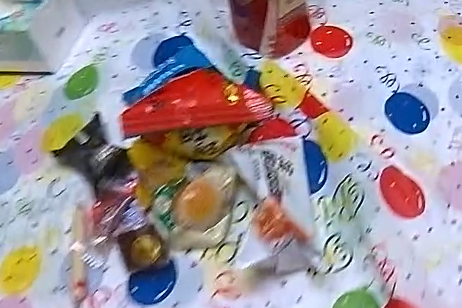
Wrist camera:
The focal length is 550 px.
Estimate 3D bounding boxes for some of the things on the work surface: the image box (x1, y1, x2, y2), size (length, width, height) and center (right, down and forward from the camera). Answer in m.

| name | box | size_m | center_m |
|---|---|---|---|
| white snack packet | [225, 137, 323, 273] | [0.107, 0.055, 0.050] | [0.029, 0.031, 0.383] |

